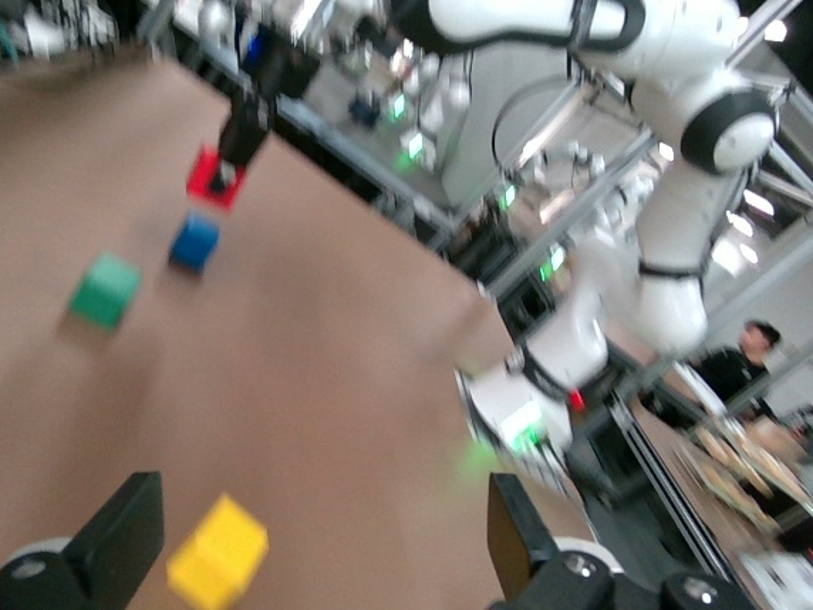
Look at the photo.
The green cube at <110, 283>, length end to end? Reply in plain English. Probably 0.071 m.
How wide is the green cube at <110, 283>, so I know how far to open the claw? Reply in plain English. I'd say 0.049 m.
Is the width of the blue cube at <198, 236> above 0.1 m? Nope
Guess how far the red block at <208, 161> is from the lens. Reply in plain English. Close to 0.607 m.
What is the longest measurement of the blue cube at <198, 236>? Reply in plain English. close to 0.071 m
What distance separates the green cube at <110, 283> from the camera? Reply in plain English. It's 0.565 m away.
